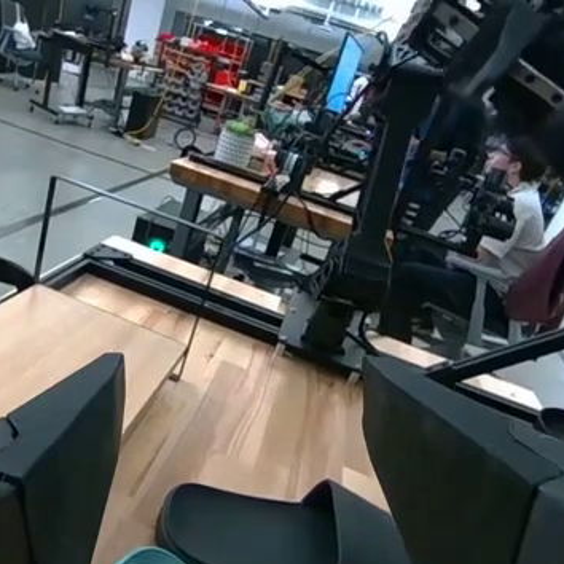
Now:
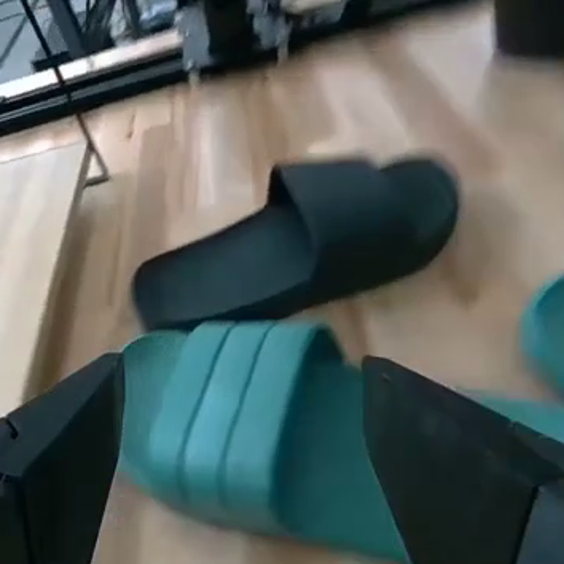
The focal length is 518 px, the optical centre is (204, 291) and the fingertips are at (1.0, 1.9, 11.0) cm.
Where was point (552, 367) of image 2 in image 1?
out of view
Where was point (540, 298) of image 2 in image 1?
out of view
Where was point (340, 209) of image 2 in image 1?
[368, 555]
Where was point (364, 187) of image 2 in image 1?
[388, 549]
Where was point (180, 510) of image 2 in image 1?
out of view
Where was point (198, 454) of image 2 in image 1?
out of view
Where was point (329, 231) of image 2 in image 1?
out of view
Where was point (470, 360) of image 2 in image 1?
out of view
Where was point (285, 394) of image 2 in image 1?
out of view
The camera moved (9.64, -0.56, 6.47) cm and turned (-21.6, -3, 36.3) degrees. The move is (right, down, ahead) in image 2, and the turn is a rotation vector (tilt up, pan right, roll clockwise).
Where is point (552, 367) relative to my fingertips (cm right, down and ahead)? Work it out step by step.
Same point in image 1: out of view, so can't triangulate
Depth by eye ≈ 25.1 cm
Right of the camera ≈ 17.1 cm
Down from the camera ≈ 3.7 cm
Offset = (right, down, depth) - fingertips = (17.1, 3.7, 25.1) - (1.0, 1.9, 11.0) = (16.1, 1.8, 14.1) cm
Between the fingers? no
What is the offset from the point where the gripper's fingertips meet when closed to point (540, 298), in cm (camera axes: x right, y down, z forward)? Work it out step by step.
Same point in image 1: out of view, so can't triangulate
Depth by eye ≈ 26.7 cm
Right of the camera ≈ 17.6 cm
Down from the camera ≈ 0.4 cm
Offset = (right, down, depth) - fingertips = (17.6, 0.4, 26.7) - (1.0, 1.9, 11.0) = (16.6, -1.5, 15.7) cm
Between the fingers? no
